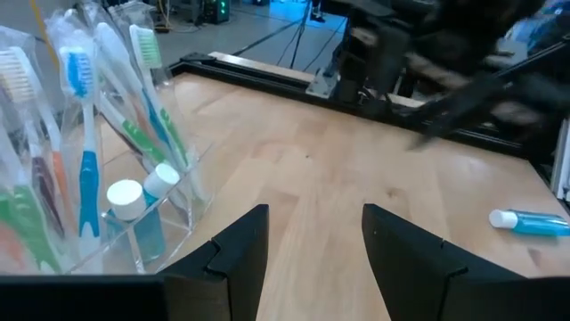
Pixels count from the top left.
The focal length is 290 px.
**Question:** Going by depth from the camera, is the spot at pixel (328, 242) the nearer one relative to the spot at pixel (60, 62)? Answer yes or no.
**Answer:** no

